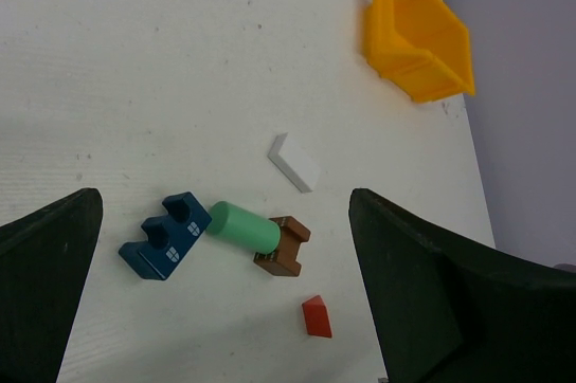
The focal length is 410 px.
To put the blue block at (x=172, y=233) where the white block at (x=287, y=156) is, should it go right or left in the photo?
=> right
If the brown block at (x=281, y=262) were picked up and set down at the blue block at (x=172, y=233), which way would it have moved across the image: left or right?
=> left
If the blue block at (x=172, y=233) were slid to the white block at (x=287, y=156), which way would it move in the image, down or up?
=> up
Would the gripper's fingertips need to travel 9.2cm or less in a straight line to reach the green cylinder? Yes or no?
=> no
